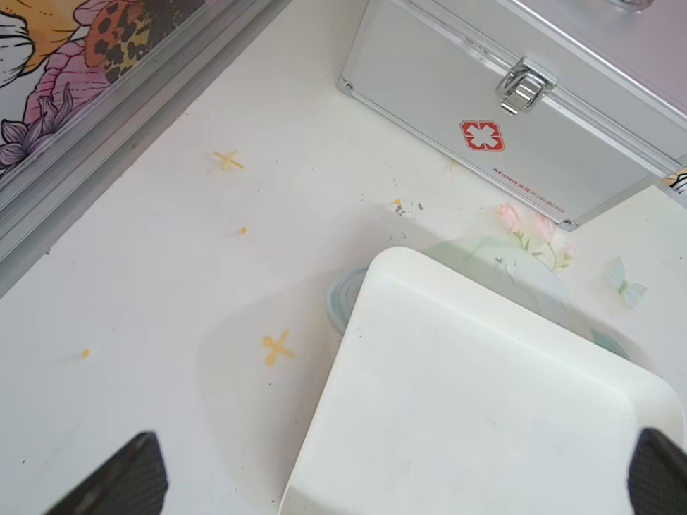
Which is nearer to the camera, would you say: the spot at x=163, y=476 or the spot at x=386, y=292? Use a full sentence.
Answer:
Between the spot at x=386, y=292 and the spot at x=163, y=476, the nearer to the camera turns out to be the spot at x=163, y=476.
Which is nearer to the camera, would you say: the spot at x=424, y=258 or the spot at x=681, y=393? Use a full sentence.
Answer:
Between the spot at x=681, y=393 and the spot at x=424, y=258, the nearer to the camera turns out to be the spot at x=424, y=258.
Which is nearer to the camera, would you say: the spot at x=267, y=65 or the spot at x=309, y=373? Use a full sentence.
Answer:
Between the spot at x=309, y=373 and the spot at x=267, y=65, the nearer to the camera turns out to be the spot at x=309, y=373.
Range to the spot at x=4, y=141? Use a full sentence.
Answer:
The spot at x=4, y=141 sits 34.2 cm from the camera.
The spot at x=163, y=476 from the spot at x=681, y=393, distance? Use a full sentence.
Answer:
As the crow flies, the spot at x=163, y=476 to the spot at x=681, y=393 is 44.4 cm.
